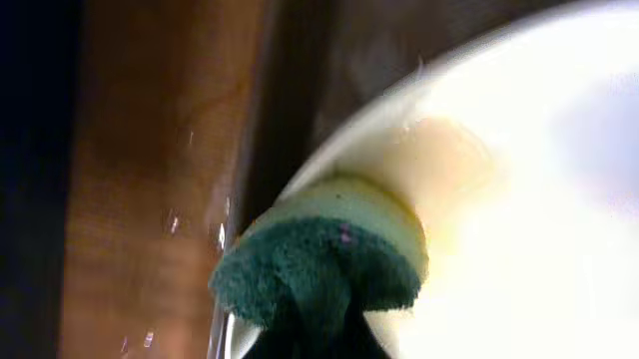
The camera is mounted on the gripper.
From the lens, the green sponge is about 3 inches away.
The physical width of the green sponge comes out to 1 inch.
